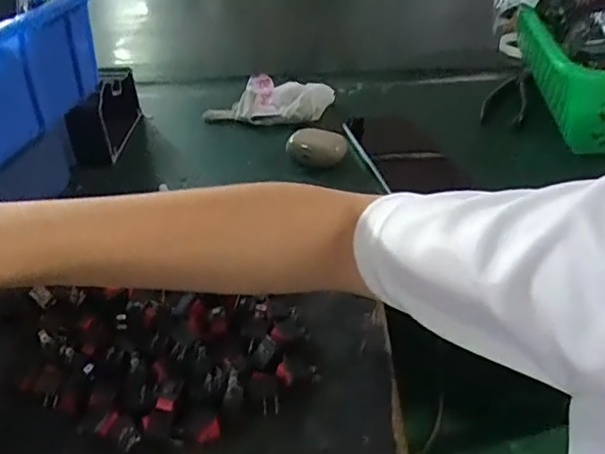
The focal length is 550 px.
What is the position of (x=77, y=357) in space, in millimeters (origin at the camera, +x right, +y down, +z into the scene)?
(-142, 82, 350)

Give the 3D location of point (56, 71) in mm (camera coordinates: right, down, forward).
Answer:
(-187, -118, 420)

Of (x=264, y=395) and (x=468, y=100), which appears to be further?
(x=468, y=100)

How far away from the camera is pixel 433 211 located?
28.6cm

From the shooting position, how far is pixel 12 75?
378mm

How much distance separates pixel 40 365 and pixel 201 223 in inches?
6.72

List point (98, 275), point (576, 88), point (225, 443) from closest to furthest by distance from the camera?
point (98, 275) < point (225, 443) < point (576, 88)

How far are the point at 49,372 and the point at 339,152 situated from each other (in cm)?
31.9

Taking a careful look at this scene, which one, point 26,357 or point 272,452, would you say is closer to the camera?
point 272,452

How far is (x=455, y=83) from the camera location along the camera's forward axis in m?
0.69

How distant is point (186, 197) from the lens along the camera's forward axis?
271 millimetres

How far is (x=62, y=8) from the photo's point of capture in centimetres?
40.3

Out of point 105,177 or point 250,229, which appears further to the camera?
point 105,177

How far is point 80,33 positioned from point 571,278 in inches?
15.28

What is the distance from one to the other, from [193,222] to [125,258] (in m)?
0.04

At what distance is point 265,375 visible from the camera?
13.39 inches

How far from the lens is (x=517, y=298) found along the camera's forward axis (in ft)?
0.82

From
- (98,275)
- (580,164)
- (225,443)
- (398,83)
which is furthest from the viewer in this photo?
(398,83)

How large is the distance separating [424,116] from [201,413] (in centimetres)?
53.0

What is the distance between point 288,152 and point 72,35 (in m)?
0.22

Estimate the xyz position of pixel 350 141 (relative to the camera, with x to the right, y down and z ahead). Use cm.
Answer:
(4.9, -8.7, 56.1)

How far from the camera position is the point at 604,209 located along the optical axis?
217 mm

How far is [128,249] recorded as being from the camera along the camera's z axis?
0.26 m
